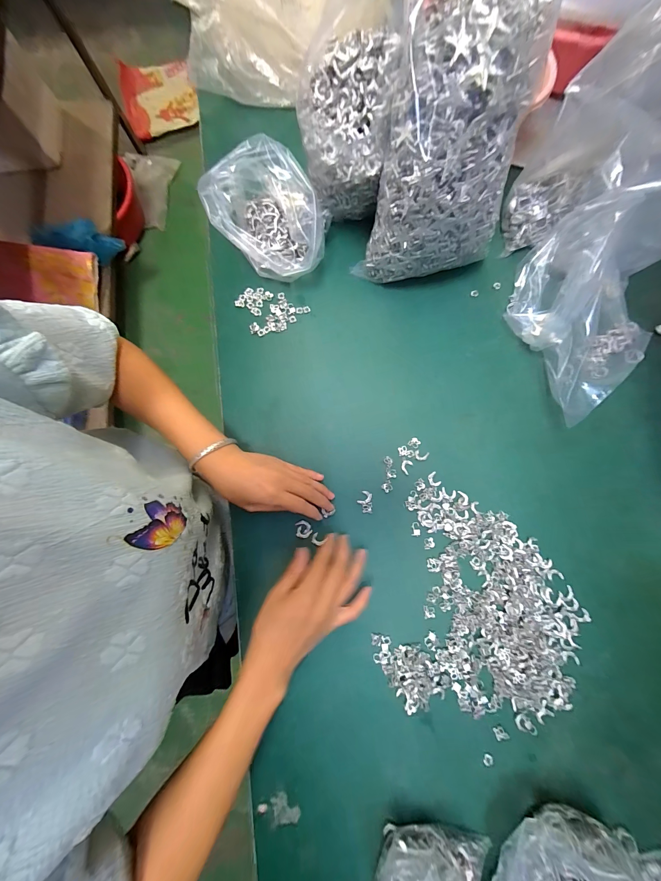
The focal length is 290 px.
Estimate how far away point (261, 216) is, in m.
0.343
